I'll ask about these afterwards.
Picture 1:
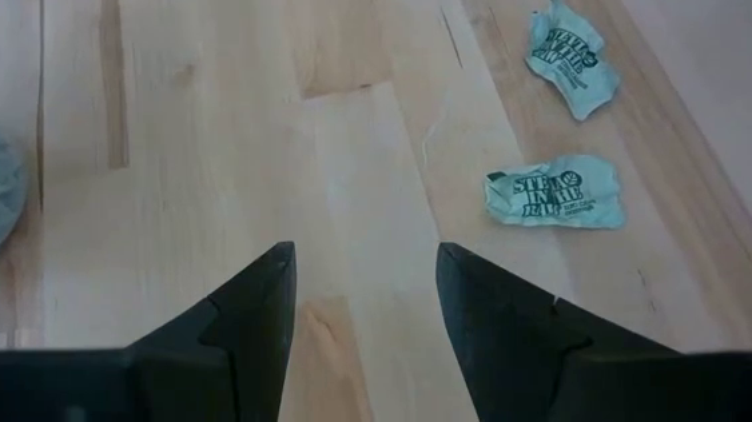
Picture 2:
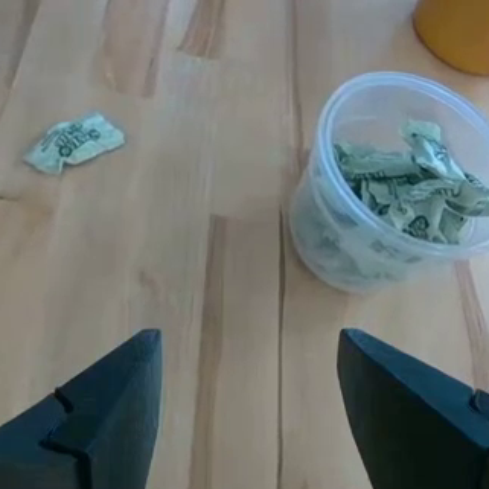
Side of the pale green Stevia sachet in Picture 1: right.
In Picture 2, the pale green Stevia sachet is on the left.
